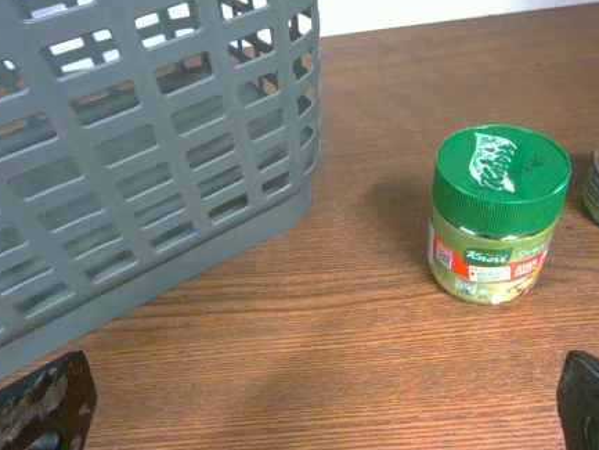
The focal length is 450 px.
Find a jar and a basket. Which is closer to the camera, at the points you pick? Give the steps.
Jar: at (501, 182), depth ≈ 21.8 cm
Basket: at (104, 82), depth ≈ 18.8 cm
Compare the depths: 18.8 < 21.8
Closer: basket
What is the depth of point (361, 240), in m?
0.312
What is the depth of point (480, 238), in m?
0.224
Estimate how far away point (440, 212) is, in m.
0.236
